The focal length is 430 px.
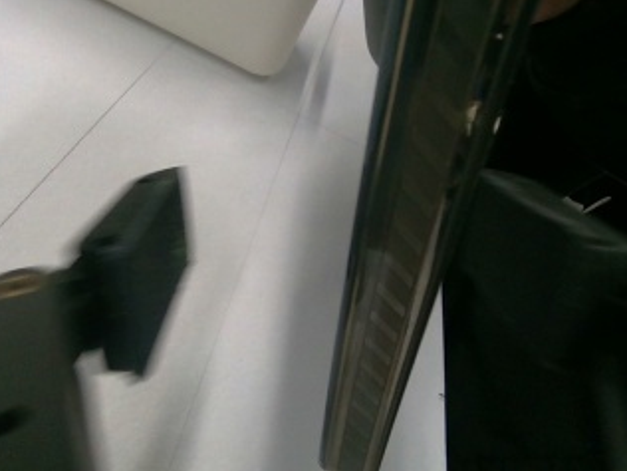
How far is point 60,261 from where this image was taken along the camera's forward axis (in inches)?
6.34

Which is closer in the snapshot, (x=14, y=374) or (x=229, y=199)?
(x=14, y=374)

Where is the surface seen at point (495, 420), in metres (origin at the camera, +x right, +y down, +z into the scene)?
(0.085, 0.087, 0.204)

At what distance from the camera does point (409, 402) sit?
19.1 cm

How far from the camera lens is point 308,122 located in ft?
0.93

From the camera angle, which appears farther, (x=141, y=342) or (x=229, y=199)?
(x=229, y=199)

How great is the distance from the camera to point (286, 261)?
20.7 centimetres

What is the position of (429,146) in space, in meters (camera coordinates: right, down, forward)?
(0.016, -0.012, 0.059)

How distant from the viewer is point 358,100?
1.072 feet

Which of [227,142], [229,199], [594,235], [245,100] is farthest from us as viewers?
[245,100]

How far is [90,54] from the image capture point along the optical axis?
0.23m

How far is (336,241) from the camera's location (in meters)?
0.23

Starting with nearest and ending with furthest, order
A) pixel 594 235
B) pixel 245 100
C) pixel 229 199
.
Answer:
pixel 594 235
pixel 229 199
pixel 245 100

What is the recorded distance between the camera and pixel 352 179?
266mm

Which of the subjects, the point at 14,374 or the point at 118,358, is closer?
the point at 14,374

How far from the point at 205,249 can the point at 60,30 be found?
0.520ft

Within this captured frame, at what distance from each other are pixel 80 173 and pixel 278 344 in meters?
0.12

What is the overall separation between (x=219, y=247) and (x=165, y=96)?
0.10m

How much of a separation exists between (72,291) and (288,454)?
0.11m

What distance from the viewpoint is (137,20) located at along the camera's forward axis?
0.883 ft

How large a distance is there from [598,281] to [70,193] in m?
0.19

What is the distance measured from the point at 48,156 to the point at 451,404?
0.700ft

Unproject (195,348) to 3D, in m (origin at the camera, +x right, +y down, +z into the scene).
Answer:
(-0.045, 0.043, 0.164)
